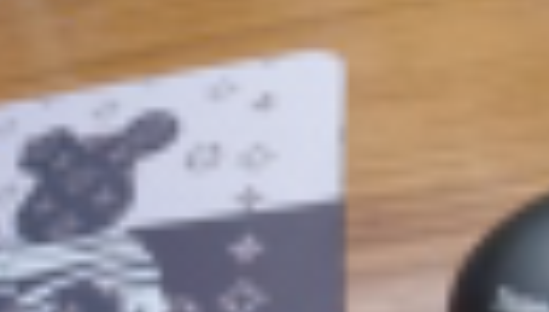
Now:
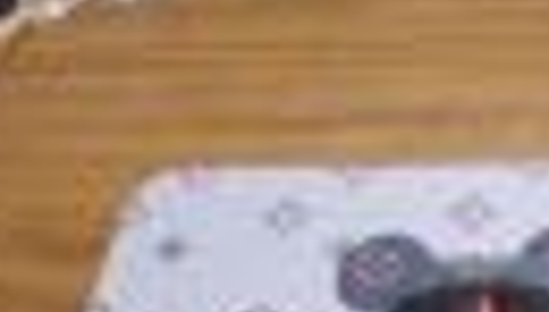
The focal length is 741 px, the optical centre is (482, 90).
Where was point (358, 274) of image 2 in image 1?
[32, 152]
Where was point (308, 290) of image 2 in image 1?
[3, 166]
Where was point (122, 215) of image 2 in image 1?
out of view
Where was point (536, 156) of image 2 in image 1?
[161, 72]
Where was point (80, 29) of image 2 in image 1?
out of view
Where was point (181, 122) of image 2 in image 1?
out of view
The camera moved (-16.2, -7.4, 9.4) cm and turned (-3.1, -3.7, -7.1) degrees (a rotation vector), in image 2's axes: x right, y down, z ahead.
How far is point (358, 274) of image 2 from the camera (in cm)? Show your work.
Same point in image 1: (32, 152)
Lens distortion: too large to triangulate
Depth: about 23.8 cm
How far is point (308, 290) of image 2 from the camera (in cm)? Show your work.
Same point in image 1: (3, 166)
Lens distortion: too large to triangulate
Depth: about 23.2 cm
